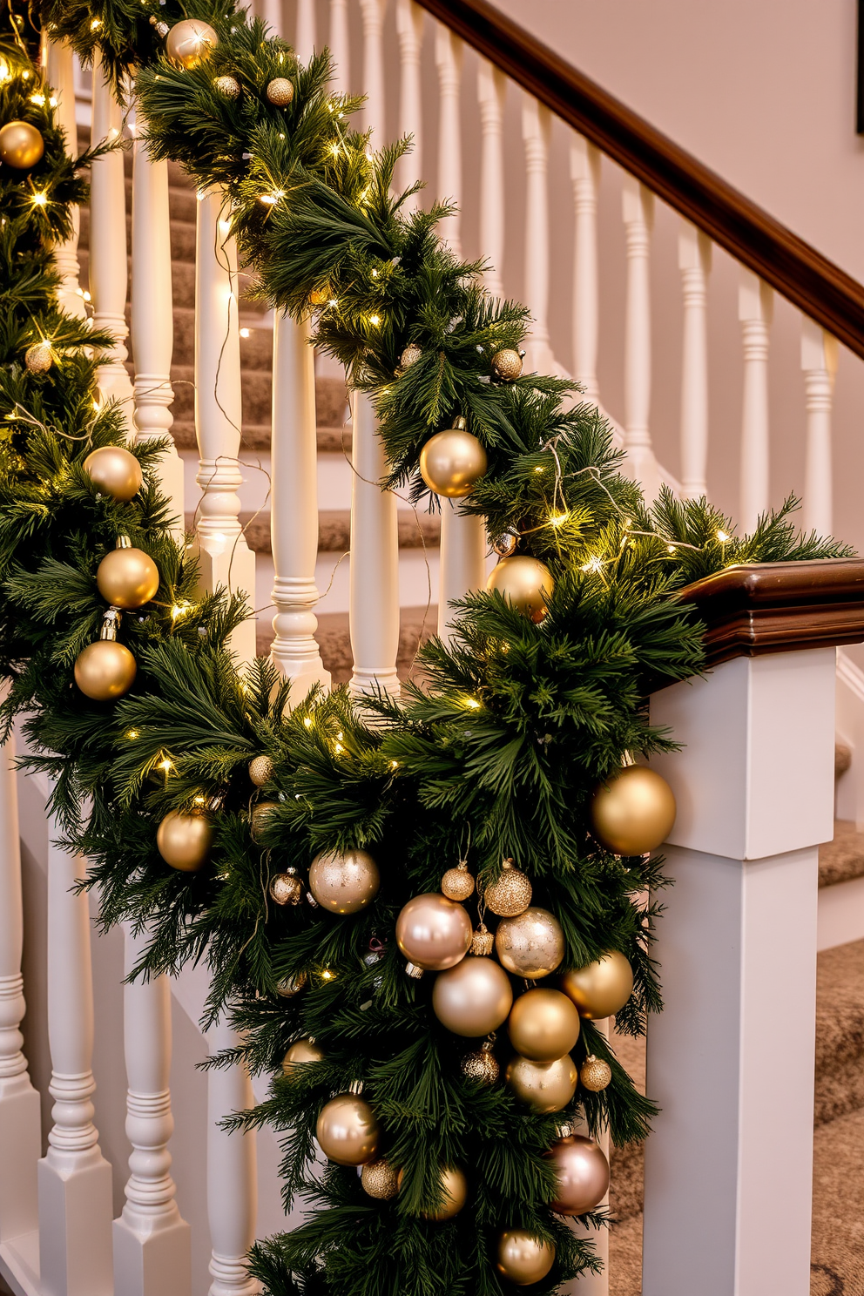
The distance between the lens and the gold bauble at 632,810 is one hundred seventeen centimetres.
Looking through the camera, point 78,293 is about one hundred eighty-four centimetres away.
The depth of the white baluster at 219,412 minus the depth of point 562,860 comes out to forty-seven centimetres.
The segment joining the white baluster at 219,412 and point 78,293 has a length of thirty-four centimetres.
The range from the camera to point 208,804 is one hundred thirty-six centimetres.
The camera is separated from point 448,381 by one hundred twenty-six centimetres.
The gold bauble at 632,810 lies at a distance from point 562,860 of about seven centimetres.
